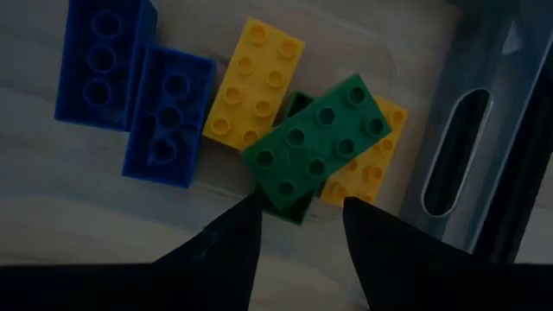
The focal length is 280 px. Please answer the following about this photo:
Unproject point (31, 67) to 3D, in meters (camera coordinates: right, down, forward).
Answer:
(-0.133, -0.048, 0.149)

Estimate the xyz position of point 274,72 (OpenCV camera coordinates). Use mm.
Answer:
(-2, -42, 140)

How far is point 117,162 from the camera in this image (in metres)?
0.159

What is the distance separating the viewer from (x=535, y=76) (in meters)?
0.154

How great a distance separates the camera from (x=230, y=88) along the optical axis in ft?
0.450

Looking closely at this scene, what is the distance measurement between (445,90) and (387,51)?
0.045 meters

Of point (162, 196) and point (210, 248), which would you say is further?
point (162, 196)

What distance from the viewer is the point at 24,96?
0.492ft

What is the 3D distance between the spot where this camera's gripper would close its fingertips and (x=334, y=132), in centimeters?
3.8

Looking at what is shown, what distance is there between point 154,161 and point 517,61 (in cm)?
20.4

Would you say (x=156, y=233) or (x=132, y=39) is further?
(x=156, y=233)

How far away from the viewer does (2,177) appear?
0.152m

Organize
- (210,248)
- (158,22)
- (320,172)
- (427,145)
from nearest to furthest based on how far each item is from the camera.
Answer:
(210,248) < (320,172) < (158,22) < (427,145)

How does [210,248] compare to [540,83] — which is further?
[540,83]

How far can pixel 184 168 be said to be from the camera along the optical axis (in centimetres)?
13.8

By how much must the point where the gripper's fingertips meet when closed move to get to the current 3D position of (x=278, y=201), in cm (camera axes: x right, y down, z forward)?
(-1.1, 0.2, 1.8)

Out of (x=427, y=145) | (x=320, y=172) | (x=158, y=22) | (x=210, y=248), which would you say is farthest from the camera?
(x=427, y=145)

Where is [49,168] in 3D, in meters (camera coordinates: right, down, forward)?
(-0.128, 0.007, 0.155)

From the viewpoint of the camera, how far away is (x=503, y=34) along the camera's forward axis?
0.526 ft

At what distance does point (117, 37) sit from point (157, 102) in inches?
1.28

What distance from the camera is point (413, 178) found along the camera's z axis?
0.183 m

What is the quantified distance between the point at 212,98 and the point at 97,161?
7.7 cm

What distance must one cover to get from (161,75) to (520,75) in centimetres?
19.3

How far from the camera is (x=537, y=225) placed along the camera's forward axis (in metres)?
0.200

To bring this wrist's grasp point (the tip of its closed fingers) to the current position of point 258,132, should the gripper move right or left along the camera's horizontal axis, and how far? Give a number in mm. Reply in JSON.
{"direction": "left", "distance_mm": 21}

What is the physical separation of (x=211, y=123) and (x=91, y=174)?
8.1 cm

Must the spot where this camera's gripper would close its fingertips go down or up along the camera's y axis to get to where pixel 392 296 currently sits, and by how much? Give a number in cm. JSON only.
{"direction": "down", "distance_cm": 1.7}
